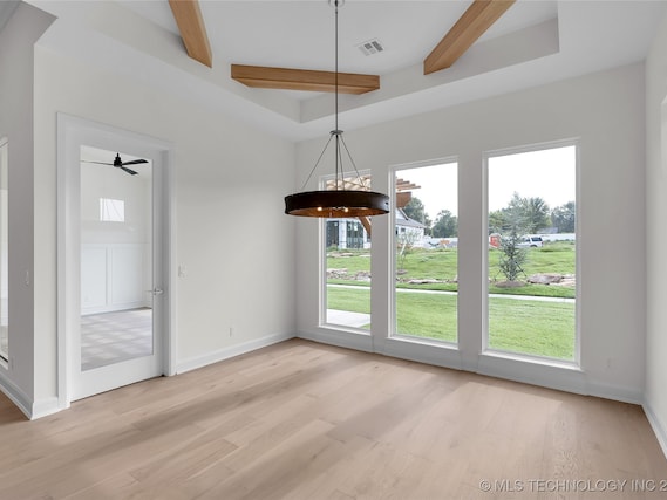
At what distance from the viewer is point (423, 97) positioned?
4.03 m

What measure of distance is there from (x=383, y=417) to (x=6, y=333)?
3845mm

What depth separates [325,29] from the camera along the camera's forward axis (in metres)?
3.27

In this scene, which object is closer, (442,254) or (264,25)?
(264,25)

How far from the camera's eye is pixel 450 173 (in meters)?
4.43

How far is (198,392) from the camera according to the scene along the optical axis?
11.3 ft

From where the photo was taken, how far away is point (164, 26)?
10.3ft

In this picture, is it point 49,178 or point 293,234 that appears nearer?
point 49,178

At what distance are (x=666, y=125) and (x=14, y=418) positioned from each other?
550cm

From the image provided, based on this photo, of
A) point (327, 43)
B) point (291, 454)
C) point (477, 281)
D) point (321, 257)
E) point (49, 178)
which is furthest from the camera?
point (321, 257)

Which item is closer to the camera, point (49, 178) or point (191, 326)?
point (49, 178)

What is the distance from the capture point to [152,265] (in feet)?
12.6

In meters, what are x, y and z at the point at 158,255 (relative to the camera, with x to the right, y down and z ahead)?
(-1.92, 0.06, 3.89)

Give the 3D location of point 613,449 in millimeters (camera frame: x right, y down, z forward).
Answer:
(1934, 1380, 2587)

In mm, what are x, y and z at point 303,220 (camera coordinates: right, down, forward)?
(-482, -456, 5618)

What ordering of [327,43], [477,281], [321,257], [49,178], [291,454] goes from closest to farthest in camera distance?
[291,454], [49,178], [327,43], [477,281], [321,257]

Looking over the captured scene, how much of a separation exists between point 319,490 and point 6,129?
4.16 metres

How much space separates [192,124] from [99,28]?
4.75ft

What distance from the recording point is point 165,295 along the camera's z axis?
3883mm

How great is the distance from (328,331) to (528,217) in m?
2.97

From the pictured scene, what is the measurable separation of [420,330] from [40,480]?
384 centimetres

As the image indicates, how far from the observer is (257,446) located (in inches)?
99.9

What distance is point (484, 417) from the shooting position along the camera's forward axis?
3037 millimetres
